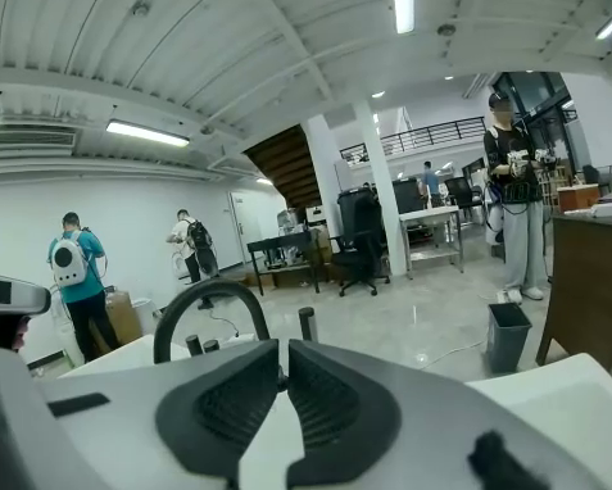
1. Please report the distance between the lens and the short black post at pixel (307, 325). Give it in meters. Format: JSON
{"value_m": 0.34}
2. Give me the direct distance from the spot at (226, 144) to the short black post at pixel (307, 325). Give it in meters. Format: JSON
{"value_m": 4.09}
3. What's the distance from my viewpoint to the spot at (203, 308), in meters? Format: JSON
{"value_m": 2.83}
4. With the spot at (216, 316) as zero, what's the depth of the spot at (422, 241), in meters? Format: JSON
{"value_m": 0.53}
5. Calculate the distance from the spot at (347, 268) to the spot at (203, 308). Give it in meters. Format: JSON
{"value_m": 2.38}
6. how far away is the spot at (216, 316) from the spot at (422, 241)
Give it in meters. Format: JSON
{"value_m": 3.39}
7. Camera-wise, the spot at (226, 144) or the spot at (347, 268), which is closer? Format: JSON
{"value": "spot at (347, 268)"}
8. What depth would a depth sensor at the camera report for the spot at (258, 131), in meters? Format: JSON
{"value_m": 3.08}
